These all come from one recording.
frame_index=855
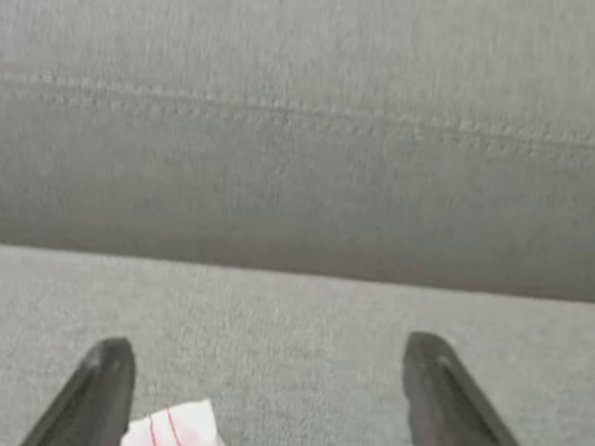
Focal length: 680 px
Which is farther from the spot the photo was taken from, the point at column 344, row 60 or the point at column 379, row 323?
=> the point at column 344, row 60
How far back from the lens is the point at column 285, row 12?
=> 34.3 centimetres
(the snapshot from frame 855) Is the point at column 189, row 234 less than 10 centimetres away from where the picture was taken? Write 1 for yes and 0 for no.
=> 0
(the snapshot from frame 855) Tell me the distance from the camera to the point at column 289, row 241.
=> 34.2 centimetres
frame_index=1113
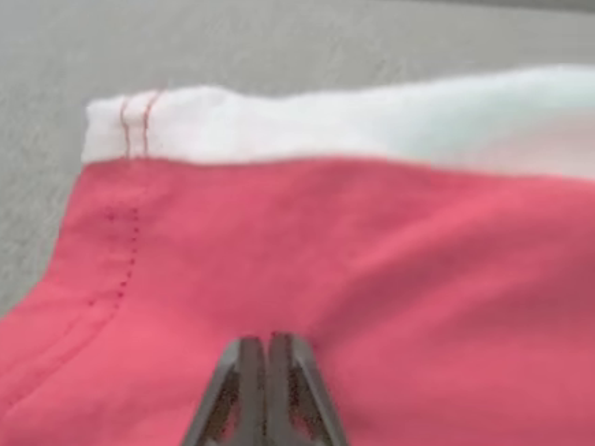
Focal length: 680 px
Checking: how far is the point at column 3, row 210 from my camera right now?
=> 16.7 centimetres
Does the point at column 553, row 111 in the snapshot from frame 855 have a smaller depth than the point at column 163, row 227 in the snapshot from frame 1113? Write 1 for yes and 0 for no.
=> 0
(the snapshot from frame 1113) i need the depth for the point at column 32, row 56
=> 23.3 centimetres
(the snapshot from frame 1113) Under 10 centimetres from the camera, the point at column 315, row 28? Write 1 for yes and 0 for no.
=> 0
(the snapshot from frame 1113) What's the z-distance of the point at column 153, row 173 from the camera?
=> 14.4 centimetres
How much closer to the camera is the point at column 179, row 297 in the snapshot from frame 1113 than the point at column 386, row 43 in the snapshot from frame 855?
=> 21.3 centimetres
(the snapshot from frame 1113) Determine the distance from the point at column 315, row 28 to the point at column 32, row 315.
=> 15.1 centimetres
